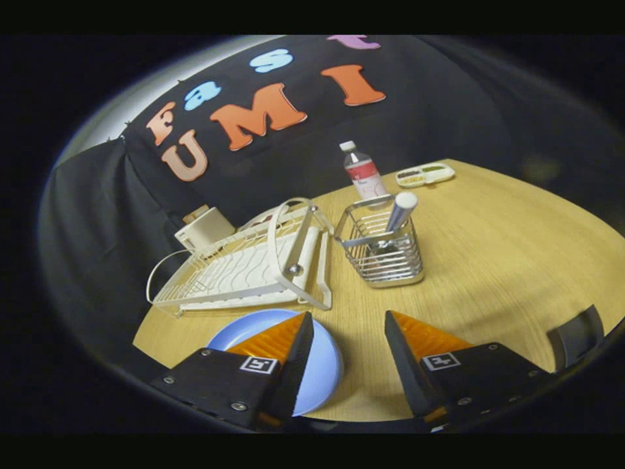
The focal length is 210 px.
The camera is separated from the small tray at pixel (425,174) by 453 mm.
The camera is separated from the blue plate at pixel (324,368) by 180 mm.
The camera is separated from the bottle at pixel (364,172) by 394 mm.
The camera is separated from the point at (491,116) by 438 mm.
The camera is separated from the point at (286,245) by 477 mm.
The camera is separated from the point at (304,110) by 594 mm.
